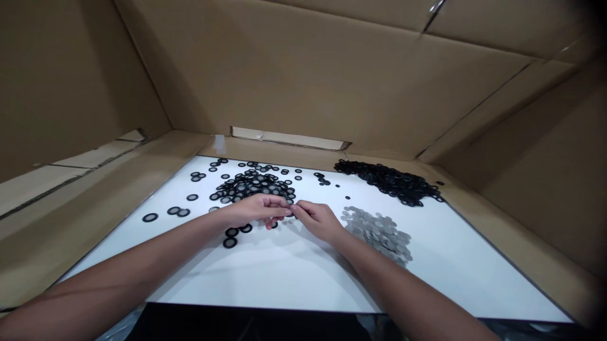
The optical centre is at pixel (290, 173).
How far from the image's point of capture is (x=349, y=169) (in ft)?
1.792

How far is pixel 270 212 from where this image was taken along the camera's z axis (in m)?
0.260

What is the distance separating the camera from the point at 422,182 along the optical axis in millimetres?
503

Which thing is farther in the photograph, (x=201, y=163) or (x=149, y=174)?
(x=201, y=163)

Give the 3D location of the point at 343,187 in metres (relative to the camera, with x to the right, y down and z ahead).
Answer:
(0.167, 0.058, 0.468)

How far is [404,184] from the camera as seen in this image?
48.0 centimetres

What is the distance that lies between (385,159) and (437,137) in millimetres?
208

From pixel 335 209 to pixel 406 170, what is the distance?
43.1 centimetres

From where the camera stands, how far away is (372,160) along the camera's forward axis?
63.3 cm

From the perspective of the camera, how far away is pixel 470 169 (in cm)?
62.3

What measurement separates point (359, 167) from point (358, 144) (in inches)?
6.18

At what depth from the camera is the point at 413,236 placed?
1.168 feet

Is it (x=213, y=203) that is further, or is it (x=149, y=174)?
(x=149, y=174)

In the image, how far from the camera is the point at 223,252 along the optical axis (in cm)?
26.5

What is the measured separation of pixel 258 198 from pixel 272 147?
14.66 inches

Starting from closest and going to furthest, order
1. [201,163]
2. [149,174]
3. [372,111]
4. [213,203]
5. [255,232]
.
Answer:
[255,232]
[213,203]
[149,174]
[201,163]
[372,111]

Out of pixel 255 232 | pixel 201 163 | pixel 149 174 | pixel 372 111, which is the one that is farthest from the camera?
pixel 372 111

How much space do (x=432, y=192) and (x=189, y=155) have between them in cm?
82.4

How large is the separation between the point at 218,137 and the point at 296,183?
0.399 m

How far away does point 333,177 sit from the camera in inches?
19.58

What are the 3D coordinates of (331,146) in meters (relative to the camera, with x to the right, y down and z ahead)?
(0.191, -0.165, 0.684)

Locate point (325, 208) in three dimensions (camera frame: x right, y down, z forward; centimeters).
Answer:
(6.4, 8.5, 27.0)
